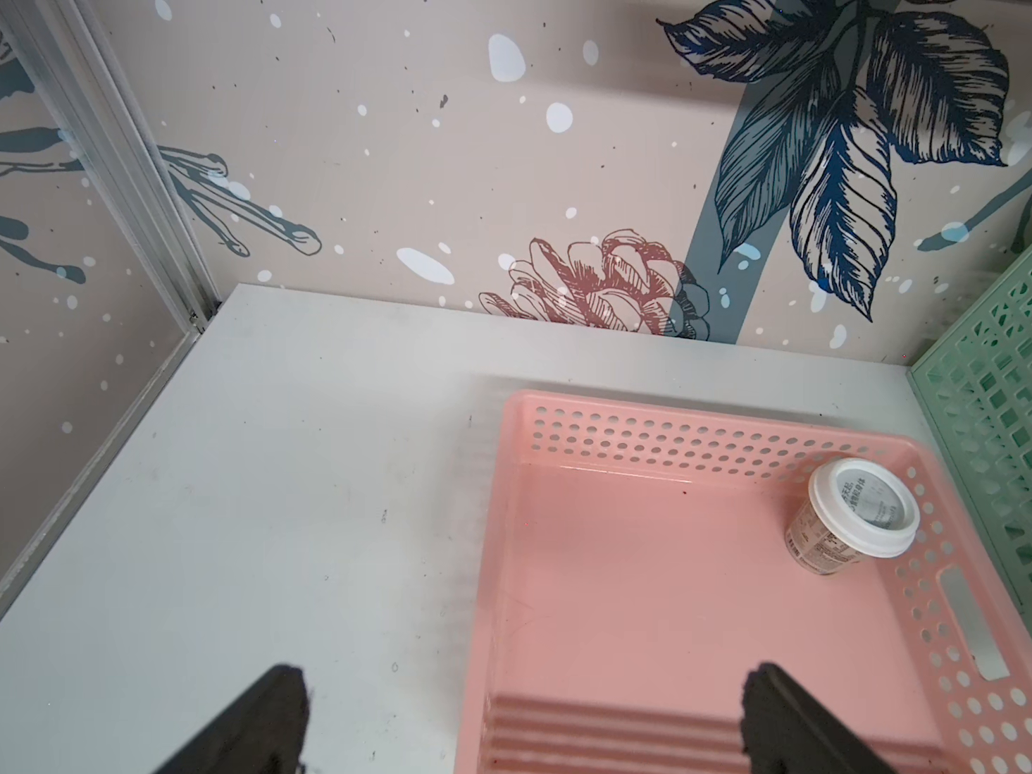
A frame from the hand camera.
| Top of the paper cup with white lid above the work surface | 0.085 m |
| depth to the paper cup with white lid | 0.350 m |
